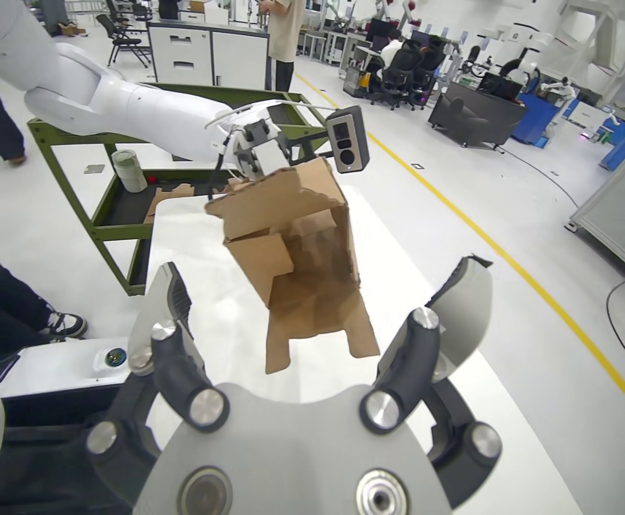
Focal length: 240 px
1. the camera and pixel [505, 119] less than 2m apart? True or false?
False
2. Please report the distance between the lens and pixel [472, 102]. Report lengths in meters. Leave out the unit.
3.02
3. what is distance of pixel [123, 406] to the camera
Report lengths in meters. Leave out the unit.
0.07
4. Compute the depth of pixel [419, 196] in camera coordinates. Report lengths in meters. Leave out the unit.
2.09
5. Checking: how far is pixel [481, 245] from pixel [505, 119] (meters)? Leave out the unit.
2.82
6. I want to know how far pixel [472, 102] is from pixel [123, 406]. Report lengths in meters. Leave out the unit.
4.45
7. How much distance separates the camera from pixel [405, 279] (meters)? Leave out the unit.
0.53
